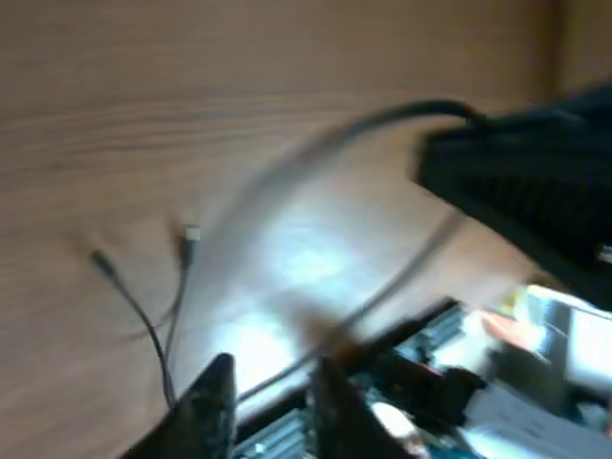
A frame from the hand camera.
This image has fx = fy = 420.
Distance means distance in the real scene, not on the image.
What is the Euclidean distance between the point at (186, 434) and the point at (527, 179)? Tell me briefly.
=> About 12.2 centimetres, straight-line.
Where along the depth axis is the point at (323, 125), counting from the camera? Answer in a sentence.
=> That's 46.4 centimetres.
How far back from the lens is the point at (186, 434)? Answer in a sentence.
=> Its depth is about 5.9 centimetres.
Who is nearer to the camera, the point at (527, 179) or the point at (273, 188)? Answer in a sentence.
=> It looks like the point at (527, 179) is nearer.
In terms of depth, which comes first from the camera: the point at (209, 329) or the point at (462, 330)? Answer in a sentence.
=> The point at (209, 329) is closer.
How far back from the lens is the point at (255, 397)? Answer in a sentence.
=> The camera is 47.1 centimetres from the point at (255, 397).
